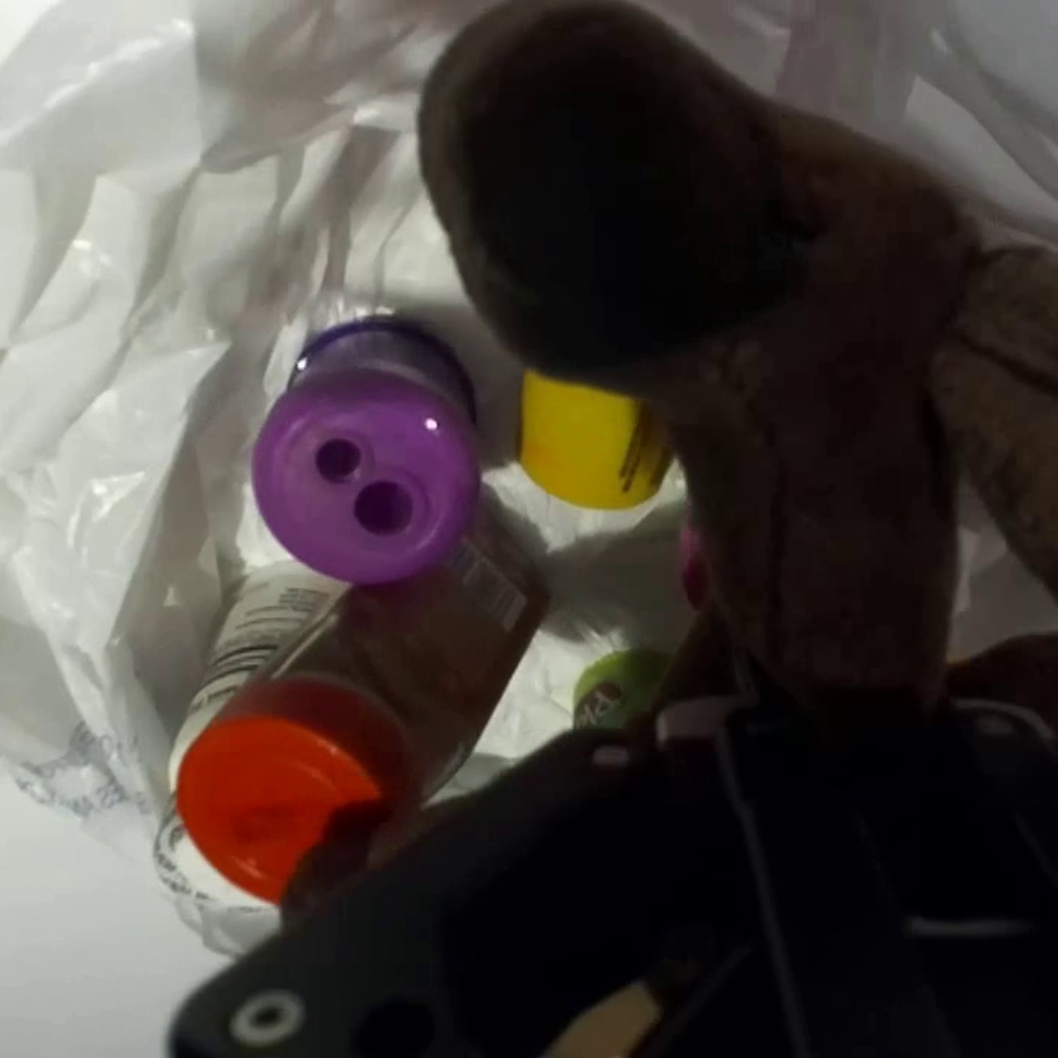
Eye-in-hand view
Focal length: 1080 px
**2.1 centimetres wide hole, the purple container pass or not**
No.

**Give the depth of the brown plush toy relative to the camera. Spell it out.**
Ten centimetres.

